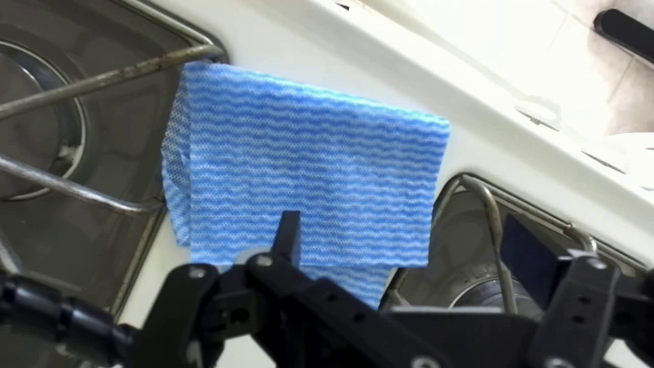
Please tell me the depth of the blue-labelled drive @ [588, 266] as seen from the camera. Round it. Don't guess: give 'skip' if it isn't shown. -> skip
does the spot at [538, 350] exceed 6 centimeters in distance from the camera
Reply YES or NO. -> YES.
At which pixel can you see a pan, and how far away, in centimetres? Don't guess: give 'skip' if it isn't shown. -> skip
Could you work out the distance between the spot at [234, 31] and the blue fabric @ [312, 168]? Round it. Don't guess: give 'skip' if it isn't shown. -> 10 centimeters.
